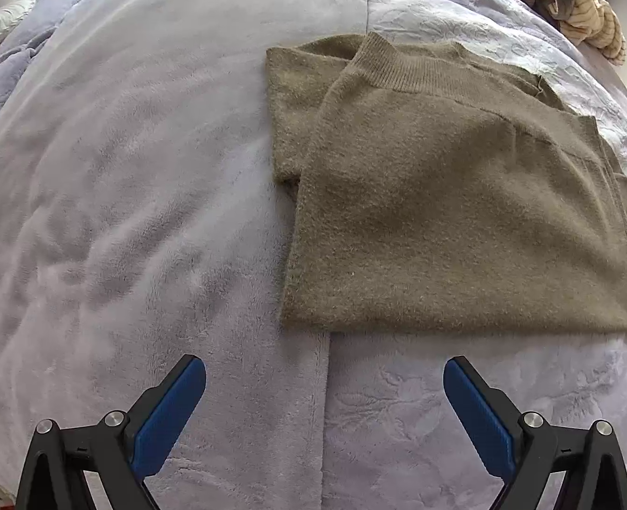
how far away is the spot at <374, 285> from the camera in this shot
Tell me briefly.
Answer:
The distance from the camera to the spot at <374, 285> is 182 mm.
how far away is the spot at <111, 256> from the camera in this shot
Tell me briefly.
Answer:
The distance from the camera to the spot at <111, 256> is 180 mm.
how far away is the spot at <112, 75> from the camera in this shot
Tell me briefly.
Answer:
The distance from the camera to the spot at <112, 75> is 212 mm.
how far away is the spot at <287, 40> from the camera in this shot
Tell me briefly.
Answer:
The distance from the camera to the spot at <287, 40> is 229 mm.
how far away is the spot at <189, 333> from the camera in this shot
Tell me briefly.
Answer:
The distance from the camera to the spot at <189, 333> is 172 mm.
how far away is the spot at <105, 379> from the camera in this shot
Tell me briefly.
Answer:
The distance from the camera to the spot at <105, 379> is 161 mm.
